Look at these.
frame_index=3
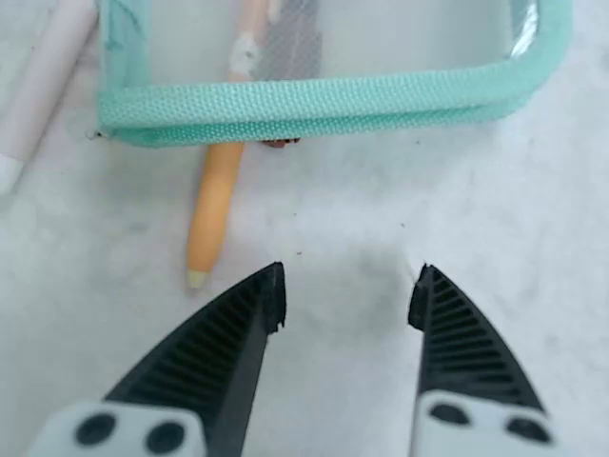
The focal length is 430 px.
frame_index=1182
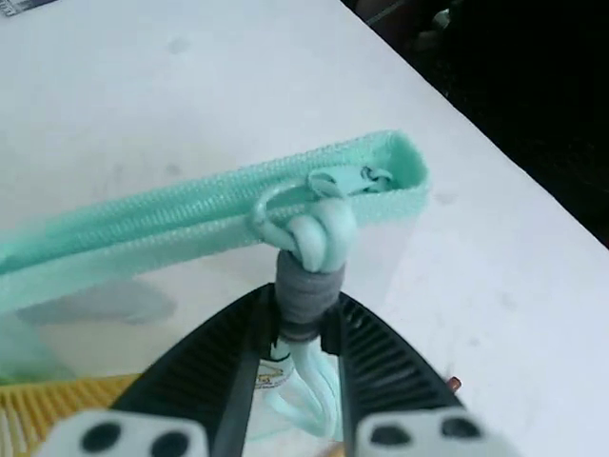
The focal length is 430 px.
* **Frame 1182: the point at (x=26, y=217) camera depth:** 0.290 m.
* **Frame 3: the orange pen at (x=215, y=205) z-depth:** 0.153 m.
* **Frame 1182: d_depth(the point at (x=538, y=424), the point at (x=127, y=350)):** 0.056 m.
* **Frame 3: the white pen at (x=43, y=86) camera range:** 0.159 m.
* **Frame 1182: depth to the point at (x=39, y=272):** 0.129 m.
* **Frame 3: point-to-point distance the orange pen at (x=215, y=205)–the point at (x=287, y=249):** 0.030 m.
